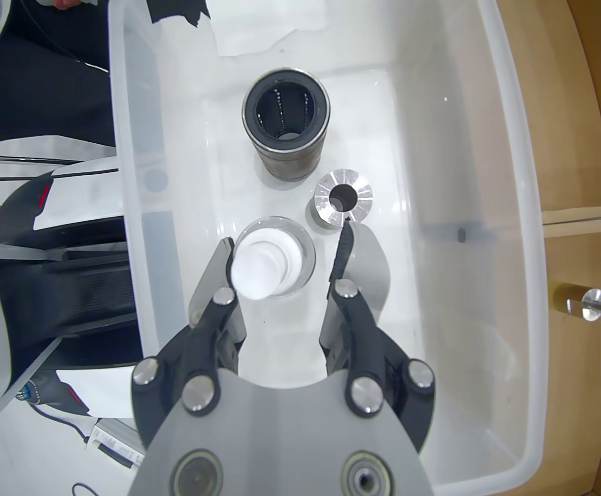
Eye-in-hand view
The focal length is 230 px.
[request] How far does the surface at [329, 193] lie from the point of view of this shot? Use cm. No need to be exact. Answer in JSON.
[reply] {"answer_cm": 15}
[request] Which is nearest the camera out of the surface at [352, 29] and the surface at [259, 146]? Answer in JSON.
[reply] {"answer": "surface at [259, 146]"}
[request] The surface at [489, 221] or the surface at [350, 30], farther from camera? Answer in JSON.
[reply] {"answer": "surface at [350, 30]"}
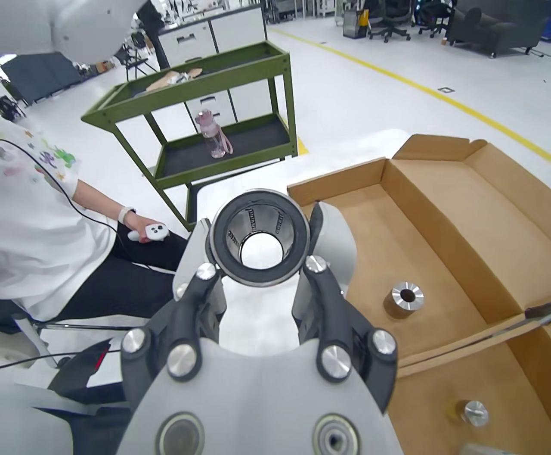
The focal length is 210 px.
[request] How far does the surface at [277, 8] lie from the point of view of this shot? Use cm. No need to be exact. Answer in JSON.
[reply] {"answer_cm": 470}
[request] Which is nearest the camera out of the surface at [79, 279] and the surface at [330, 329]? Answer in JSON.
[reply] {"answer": "surface at [330, 329]"}
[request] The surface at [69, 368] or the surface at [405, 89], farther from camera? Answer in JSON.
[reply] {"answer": "surface at [405, 89]"}
